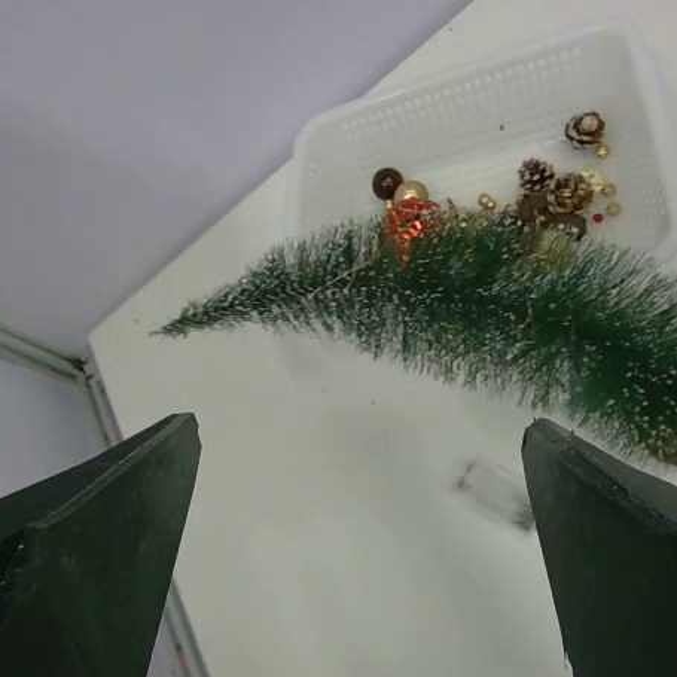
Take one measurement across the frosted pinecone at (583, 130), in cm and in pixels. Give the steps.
Physical span ≈ 3.6 cm
Endpoints: (566, 130), (604, 130)
Span in pixels = 604 - 566 = 38 px
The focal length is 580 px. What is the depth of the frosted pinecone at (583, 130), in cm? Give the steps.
Depth = focal length * physical span / span in pixels = 580 * 3.6 / 38 = 54.9 cm
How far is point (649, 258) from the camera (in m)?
0.426
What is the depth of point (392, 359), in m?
0.603
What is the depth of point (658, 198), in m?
0.460
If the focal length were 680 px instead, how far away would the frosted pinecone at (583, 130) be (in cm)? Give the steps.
Depth = focal length * physical span / span in pixels = 680 * 3.6 / 38 = 64.4 cm
